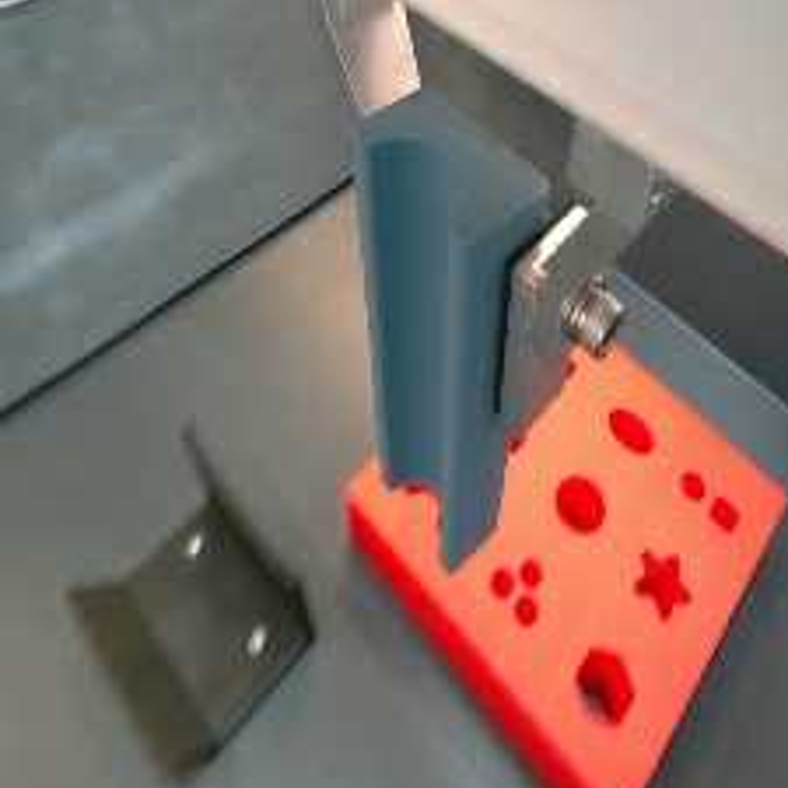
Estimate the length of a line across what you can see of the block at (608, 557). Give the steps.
Actual size ≈ 24.5 cm
Edges: (458, 675), (740, 455)
Size in pixels = √((740 - 458)² + (675 - 455)²) = 358 px
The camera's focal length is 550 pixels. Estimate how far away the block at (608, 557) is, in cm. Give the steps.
Depth = focal length × actual size / size in pixels = 550 × 24.5 / 358 = 37.6 cm
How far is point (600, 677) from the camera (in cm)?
34.9
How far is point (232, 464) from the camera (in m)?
0.440
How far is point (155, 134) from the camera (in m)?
0.500
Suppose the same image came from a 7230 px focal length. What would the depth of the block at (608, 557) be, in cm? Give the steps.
Depth = focal length × actual size / size in pixels = 7230 × 24.5 / 358 = 494.8 cm
